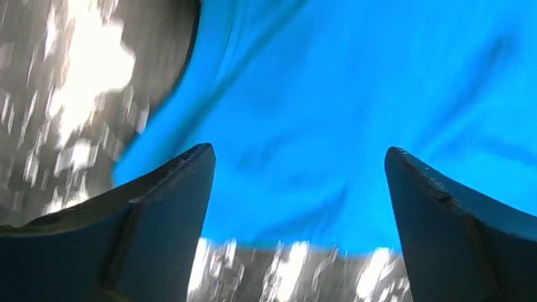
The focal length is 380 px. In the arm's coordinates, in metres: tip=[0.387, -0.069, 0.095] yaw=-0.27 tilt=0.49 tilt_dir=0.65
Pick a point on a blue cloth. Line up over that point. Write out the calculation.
Blue cloth: at (424, 12)
Where the gripper would land: (260, 81)
Error right in the picture ~ 0.101 m
Error up in the picture ~ 0.033 m
Picture right, in the arm's axes = (cos(yaw), sin(yaw)) = (cos(-0.27), sin(-0.27)) = (0.964, -0.267)
Picture up, in the arm's axes = (-sin(yaw), cos(yaw)) = (0.267, 0.964)
Move = error right * picture right + error up * picture up = 0.101 * (0.964, -0.267) + 0.033 * (0.267, 0.964) = (0.106, 0.005) m
New position = tip + move = (0.387, -0.069) + (0.106, 0.005) = (0.493, -0.064) m
Distance to move = sqrt(0.106**2 + 0.005**2) = 0.106 m
Lined up already (within 0.02 m)? 0.106 >= 0.02, so no
